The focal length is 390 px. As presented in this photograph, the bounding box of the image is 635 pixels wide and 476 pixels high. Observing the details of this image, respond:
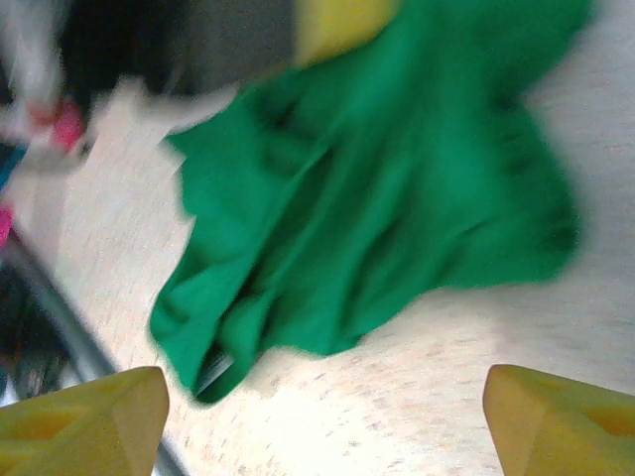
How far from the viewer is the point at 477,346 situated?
8.52 inches

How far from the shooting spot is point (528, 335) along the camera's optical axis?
0.207m

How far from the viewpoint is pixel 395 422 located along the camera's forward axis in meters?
0.224

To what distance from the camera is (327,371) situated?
0.253 m

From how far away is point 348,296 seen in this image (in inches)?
8.36

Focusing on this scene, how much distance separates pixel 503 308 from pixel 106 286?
0.357 meters

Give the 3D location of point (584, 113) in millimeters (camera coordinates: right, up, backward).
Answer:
(157, 76, -226)

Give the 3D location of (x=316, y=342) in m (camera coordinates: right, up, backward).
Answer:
(-0.002, -0.057, -0.218)

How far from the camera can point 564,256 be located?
0.666ft

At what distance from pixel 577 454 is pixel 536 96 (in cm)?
24.1

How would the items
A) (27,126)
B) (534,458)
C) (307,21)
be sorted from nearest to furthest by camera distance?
(534,458) → (307,21) → (27,126)

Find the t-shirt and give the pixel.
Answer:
(387, 188)

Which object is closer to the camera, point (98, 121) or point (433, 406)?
point (433, 406)

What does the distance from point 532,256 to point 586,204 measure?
0.158 feet

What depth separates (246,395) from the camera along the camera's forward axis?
27.5 cm

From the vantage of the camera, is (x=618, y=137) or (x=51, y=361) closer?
(x=618, y=137)

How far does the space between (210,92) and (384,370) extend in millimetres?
187

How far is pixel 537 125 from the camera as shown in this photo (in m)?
0.233
